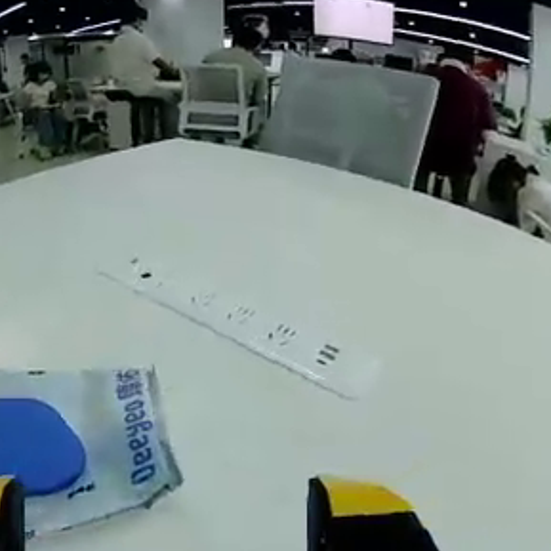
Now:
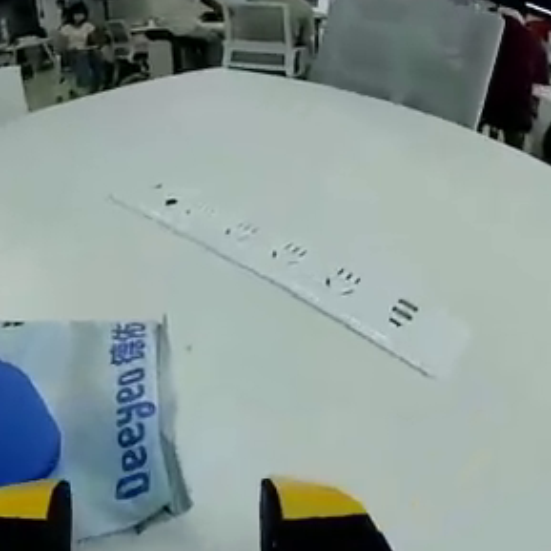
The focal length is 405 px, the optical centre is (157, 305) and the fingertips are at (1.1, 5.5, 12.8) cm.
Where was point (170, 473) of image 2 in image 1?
[169, 463]
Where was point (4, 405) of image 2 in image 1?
[39, 431]
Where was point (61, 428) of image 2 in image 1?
[85, 443]
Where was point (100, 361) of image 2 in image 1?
[108, 397]
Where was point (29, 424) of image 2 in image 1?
[61, 443]
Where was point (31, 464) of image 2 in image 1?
[64, 471]
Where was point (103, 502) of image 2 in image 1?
[122, 487]
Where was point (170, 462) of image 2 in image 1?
[168, 456]
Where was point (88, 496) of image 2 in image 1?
[109, 485]
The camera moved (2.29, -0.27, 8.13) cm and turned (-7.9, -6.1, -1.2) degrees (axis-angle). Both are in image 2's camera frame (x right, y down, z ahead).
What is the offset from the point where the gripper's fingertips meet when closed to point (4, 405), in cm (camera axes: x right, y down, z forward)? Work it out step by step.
In image 1: (39, 431)
Lens distortion: significant, but it mostly cancels in the depth
With the camera's turn undone = (39, 431) rotated by (7.9, 6.1, 1.2) degrees = (86, 368)
Parallax in x = 86 - 4 = 82 px
Pixels from centre = 86 - 157 = -71 px
Depth = (focal length · move right - pixels from centre · move ahead) / parallax = (405 · 2.29 - (-71) · 8.13) / 82 = (927.45 - (-577.23)) / 82 = 1504.68 / 82 = 18.3 cm
Right of the camera ≈ -7.5 cm
Down from the camera ≈ 4.8 cm
From the fingertips = (right, down, depth) - fingertips = (-7.5, 4.8, 18.3) - (1.1, 5.5, 12.8) = (-8.6, -0.7, 5.5) cm
Between the fingers? no
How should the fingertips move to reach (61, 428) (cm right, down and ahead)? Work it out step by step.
In image 1: (85, 443)
Lens distortion: small
With the camera's turn undone = (85, 443) rotated by (7.9, 6.1, 1.2) degrees = (128, 381)
Parallax in x = 128 - 61 = 67 px
Pixels from centre = 128 - 157 = -29 px
Depth = (focal length · move right - pixels from centre · move ahead) / parallax = (405 · 2.29 - (-29) · 8.13) / 67 = (927.45 - (-235.77)) / 67 = 1163.22 / 67 = 17.4 cm
Right of the camera ≈ -4.3 cm
Down from the camera ≈ 5.5 cm
From the fingertips = (right, down, depth) - fingertips = (-4.3, 5.5, 17.4) - (1.1, 5.5, 12.8) = (-5.4, 0.0, 4.6) cm
Between the fingers? no
